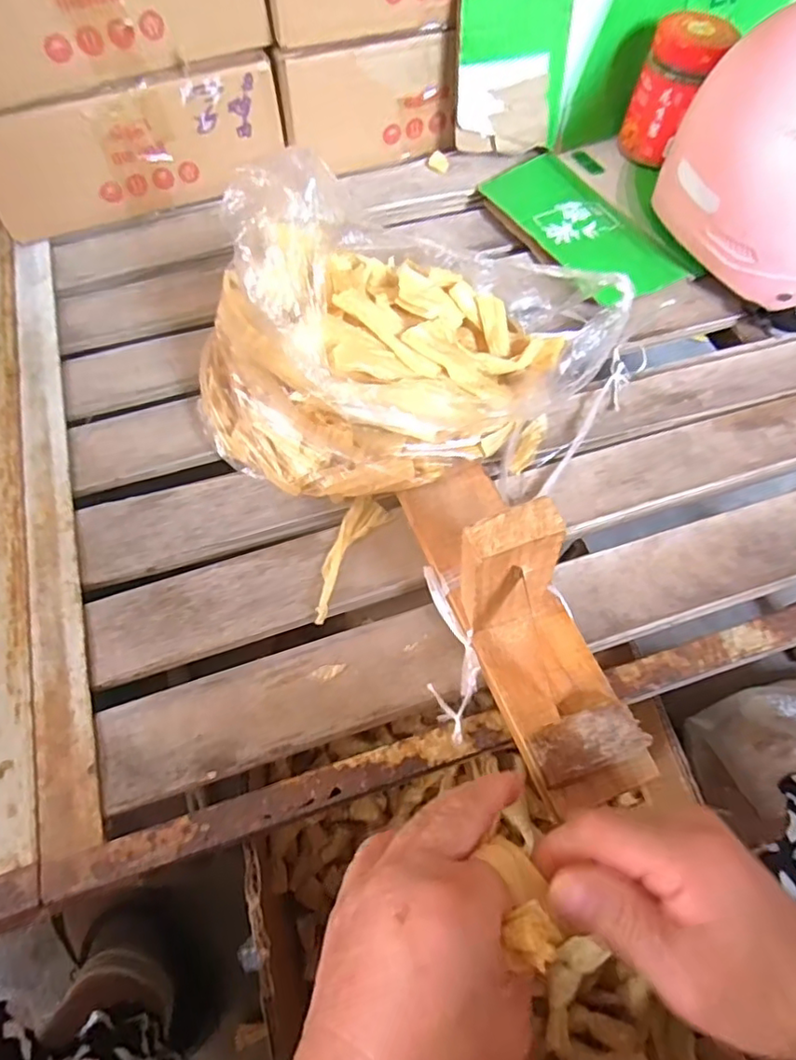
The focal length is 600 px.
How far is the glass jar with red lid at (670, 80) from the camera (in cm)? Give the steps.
Edges: (712, 14), (624, 156)
Real size ≈ 15.6 cm
Size in pixels = √((712 - 624)² + (156 - 14)²) = 167 px
Distance = focal length · real size / size in pixels = 600 · 15.6 / 167 = 56.0 cm
